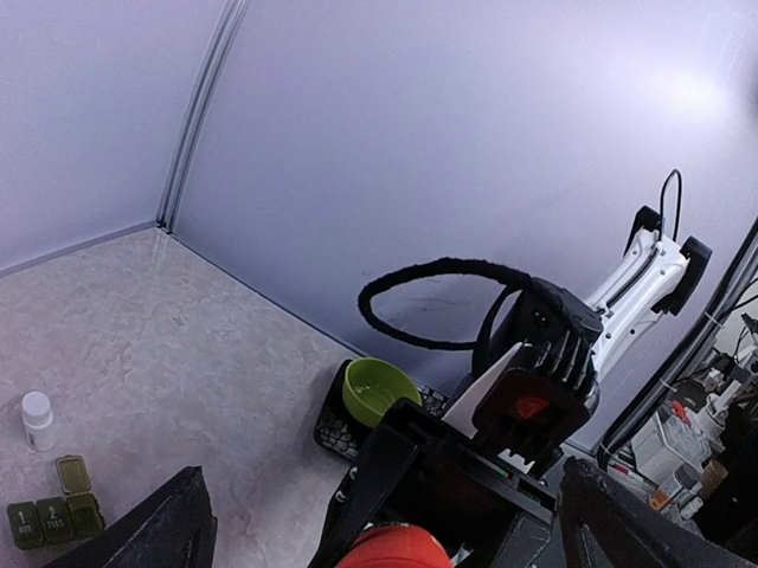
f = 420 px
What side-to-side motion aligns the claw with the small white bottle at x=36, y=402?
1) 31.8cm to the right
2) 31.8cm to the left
2) 31.8cm to the left
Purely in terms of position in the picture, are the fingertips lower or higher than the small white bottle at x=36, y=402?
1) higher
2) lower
2) lower
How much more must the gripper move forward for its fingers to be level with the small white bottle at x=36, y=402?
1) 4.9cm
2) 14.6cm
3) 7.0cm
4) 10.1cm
2) 14.6cm
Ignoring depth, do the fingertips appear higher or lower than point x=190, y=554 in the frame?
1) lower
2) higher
2) higher
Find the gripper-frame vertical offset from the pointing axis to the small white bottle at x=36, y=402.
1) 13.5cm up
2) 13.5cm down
2) 13.5cm down
